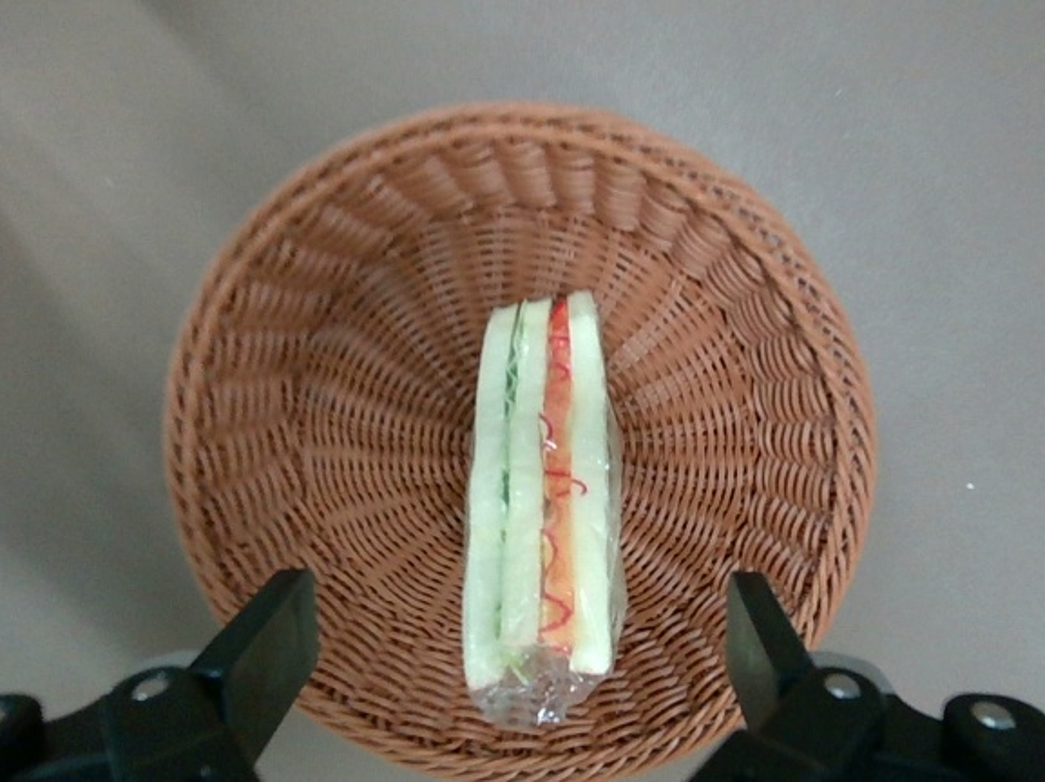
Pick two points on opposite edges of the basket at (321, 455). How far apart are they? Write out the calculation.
Physical size ≈ 28.8 cm
Opposite edges: (167, 442), (873, 442)
Apparent size = 873 − 167 = 706 px
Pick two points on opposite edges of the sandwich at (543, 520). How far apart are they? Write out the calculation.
Physical size ≈ 15.8 cm
Opposite edges: (543, 299), (543, 726)
Apparent size = 726 − 299 = 427 px
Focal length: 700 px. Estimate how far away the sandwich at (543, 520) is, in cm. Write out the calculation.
Depth = focal length × physical size / apparent size = 700 × 15.8 / 427 = 25.9 cm
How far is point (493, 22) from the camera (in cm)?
30.6
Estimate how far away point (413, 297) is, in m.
0.316
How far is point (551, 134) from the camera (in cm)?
25.9
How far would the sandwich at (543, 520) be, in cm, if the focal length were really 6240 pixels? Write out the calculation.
Depth = focal length × physical size / apparent size = 6240 × 15.8 / 427 = 230.9 cm
